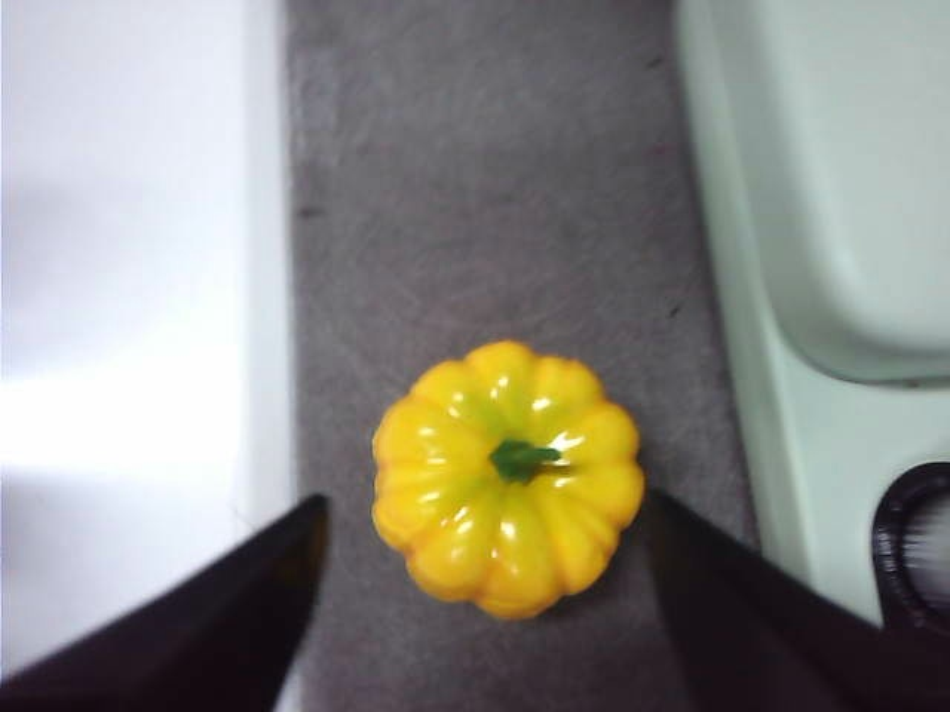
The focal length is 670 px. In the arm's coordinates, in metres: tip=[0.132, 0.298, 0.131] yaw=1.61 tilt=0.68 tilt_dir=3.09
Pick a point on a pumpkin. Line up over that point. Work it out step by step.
Pumpkin: pixel (508, 475)
Spot straight below the gripper: (472, 529)
Gap right in the image ≈ 0.009 m
Gap up in the image ≈ 0.014 m
Image right, in the arm's axes = (cos(yaw), sin(yaw)) = (cos(1.61), sin(1.61)) = (-0.039, 0.999)
Image up, in the arm's axes = (-sin(yaw), cos(yaw)) = (-0.999, -0.039)
Move = gap right * image right + gap up * image up = 0.009 * (-0.039, 0.999) + 0.014 * (-0.999, -0.039) = (-0.014, 0.008) m
Target = tip + move = (0.132, 0.298) + (-0.014, 0.008) = (0.118, 0.306) m
Distance to move = sqrt((-0.014)^2 + 0.008^2) = 0.016 m
Lined up already (within 0.02 m)? 0.016 < 0.02, so yes
